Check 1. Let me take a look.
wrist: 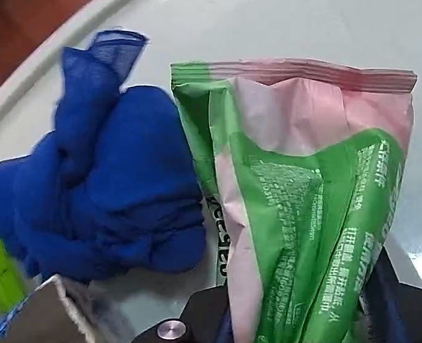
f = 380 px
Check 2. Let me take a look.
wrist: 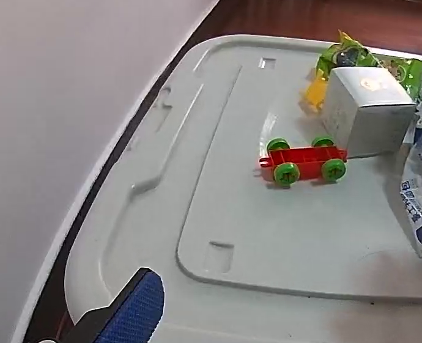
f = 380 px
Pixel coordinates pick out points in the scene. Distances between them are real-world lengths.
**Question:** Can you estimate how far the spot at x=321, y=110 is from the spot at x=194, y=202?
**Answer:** roughly 0.165 m

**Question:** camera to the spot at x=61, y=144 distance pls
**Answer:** The camera is 0.607 m from the spot at x=61, y=144.

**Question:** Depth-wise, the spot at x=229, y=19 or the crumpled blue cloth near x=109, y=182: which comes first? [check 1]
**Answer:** The closer one is the crumpled blue cloth near x=109, y=182.

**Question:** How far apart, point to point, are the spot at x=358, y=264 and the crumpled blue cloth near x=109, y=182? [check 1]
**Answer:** Straight line: 0.084 m.

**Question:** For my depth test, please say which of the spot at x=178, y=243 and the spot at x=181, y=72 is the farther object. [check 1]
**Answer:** My answer is the spot at x=178, y=243.

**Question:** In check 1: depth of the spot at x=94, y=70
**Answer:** The camera is 0.129 m from the spot at x=94, y=70.

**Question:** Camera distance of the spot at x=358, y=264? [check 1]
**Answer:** About 0.080 m from the camera.

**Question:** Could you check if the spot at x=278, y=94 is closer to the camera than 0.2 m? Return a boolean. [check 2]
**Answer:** False

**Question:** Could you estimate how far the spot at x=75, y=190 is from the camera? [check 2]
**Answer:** 0.667 m, roughly.

